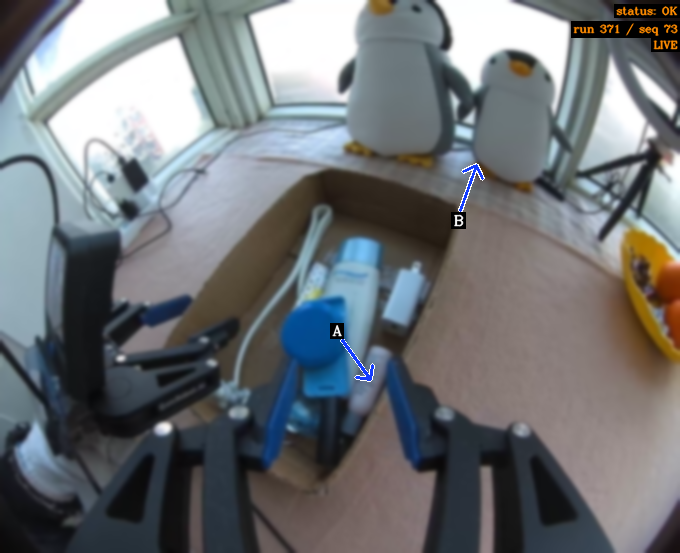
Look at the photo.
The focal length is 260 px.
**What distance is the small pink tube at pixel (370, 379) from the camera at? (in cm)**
18.8 cm.

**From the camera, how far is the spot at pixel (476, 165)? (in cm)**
33.4 cm.

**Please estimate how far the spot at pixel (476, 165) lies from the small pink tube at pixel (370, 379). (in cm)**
35.7 cm.

